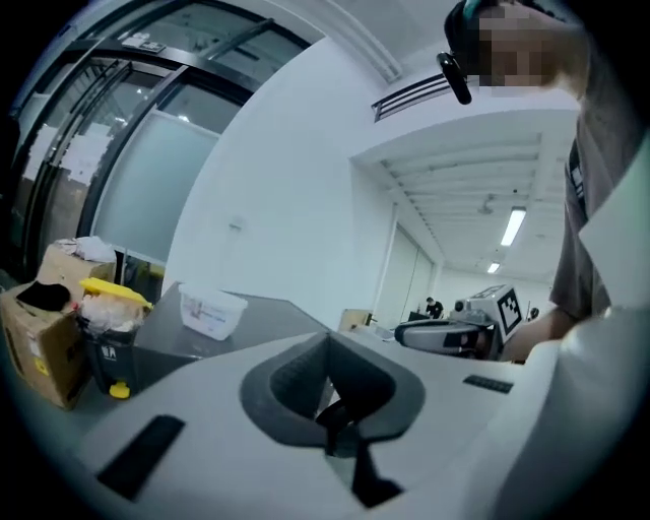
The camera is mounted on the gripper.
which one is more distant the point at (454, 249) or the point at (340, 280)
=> It would be the point at (454, 249).
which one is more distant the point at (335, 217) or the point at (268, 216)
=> It would be the point at (335, 217).
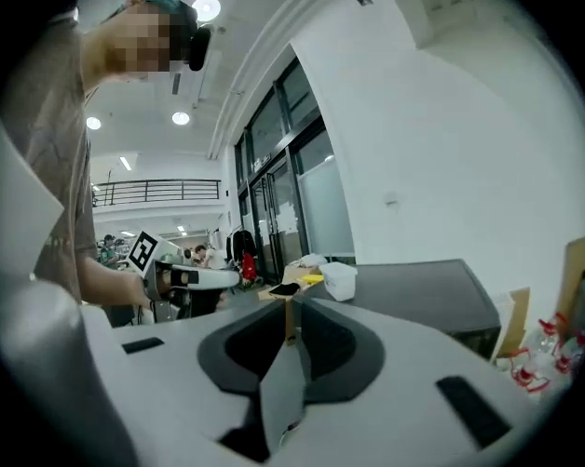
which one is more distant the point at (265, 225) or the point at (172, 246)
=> It would be the point at (265, 225).
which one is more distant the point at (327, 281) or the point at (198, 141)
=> It would be the point at (198, 141).
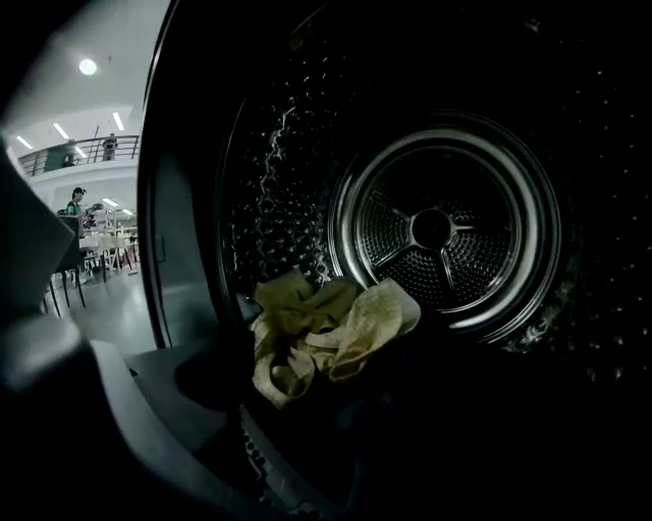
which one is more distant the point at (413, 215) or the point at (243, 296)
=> It would be the point at (413, 215).
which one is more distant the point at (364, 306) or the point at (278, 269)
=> It would be the point at (278, 269).
